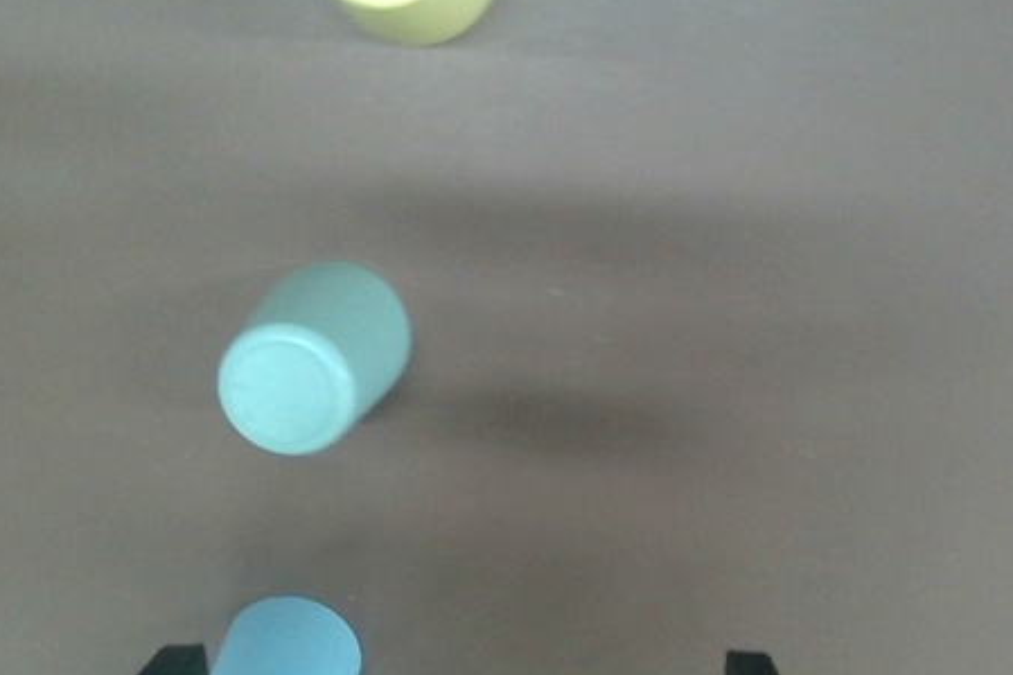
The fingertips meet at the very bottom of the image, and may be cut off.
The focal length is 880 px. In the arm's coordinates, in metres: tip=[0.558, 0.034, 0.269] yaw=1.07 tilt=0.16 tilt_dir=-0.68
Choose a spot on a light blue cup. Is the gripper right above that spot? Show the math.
Light blue cup: pixel (326, 344)
Where the gripper would land: (520, 325)
Gap right in the picture: about -0.073 m
Gap up in the picture: about 0.013 m, ignoring height (the point only appears below the landing spot because of the viewpoint)
Picture right, in the arm's axes = (cos(yaw), sin(yaw)) = (cos(1.07), sin(1.07)) = (0.480, 0.877)
Picture up, in the arm's axes = (-sin(yaw), cos(yaw)) = (-0.877, 0.480)
Move = gap right * picture right + gap up * picture up = -0.073 * (0.480, 0.877) + 0.013 * (-0.877, 0.480) = (-0.046, -0.058) m
Goal = tip + move = (0.558, 0.034) + (-0.046, -0.058) = (0.512, -0.024) m
Length of the move = sqrt((-0.046)^2 + (-0.058)^2) = 0.074 m
Lined up (within 0.02 m)? 0.074 >= 0.02, so no
